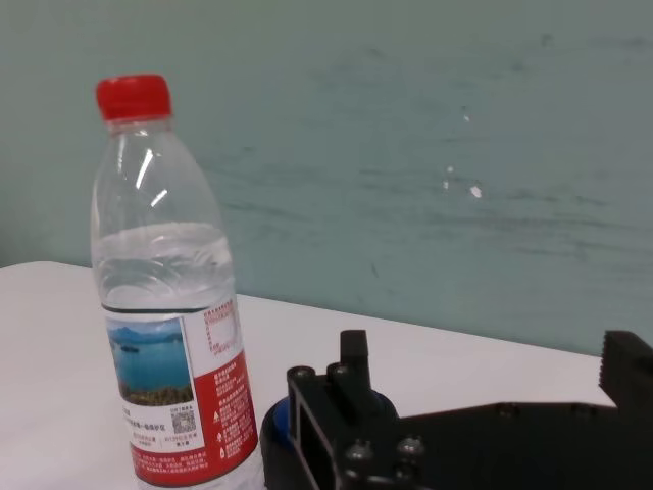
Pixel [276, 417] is 3.6 centimetres above the work surface.
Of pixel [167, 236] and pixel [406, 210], pixel [167, 236] is higher.
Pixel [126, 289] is 13.8 centimetres above the work surface.
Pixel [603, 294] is 4.9 centimetres above the work surface.
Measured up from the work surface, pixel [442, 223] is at 9.7 centimetres.
